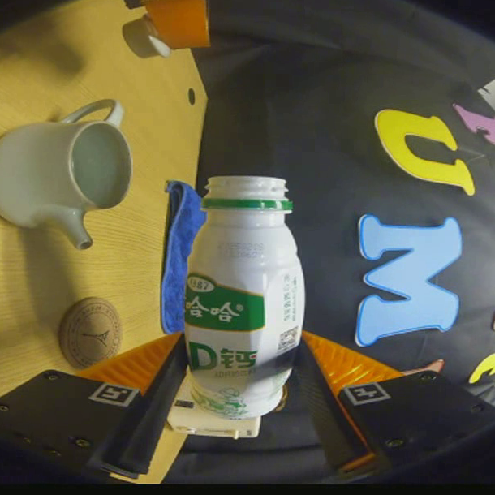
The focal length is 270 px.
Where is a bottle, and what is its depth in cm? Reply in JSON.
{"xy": [243, 301], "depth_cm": 10.2}
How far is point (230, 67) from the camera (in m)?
0.583
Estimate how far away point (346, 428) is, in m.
0.062
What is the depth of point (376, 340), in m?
0.459
